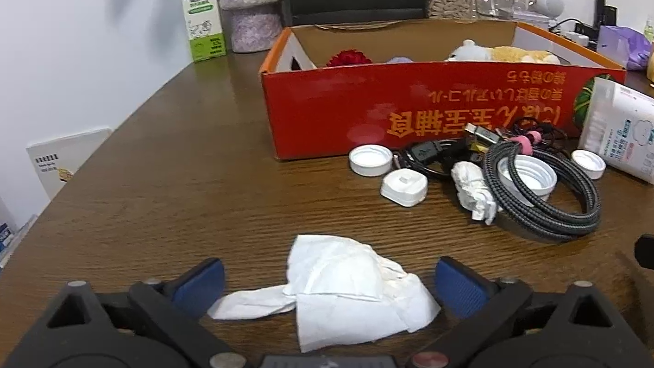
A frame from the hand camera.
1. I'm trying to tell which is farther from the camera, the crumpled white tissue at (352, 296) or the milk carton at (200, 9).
milk carton
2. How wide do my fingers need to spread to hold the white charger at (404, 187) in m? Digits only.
0.03
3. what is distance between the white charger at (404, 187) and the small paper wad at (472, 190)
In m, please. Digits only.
0.04
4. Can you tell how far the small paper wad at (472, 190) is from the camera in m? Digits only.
0.19
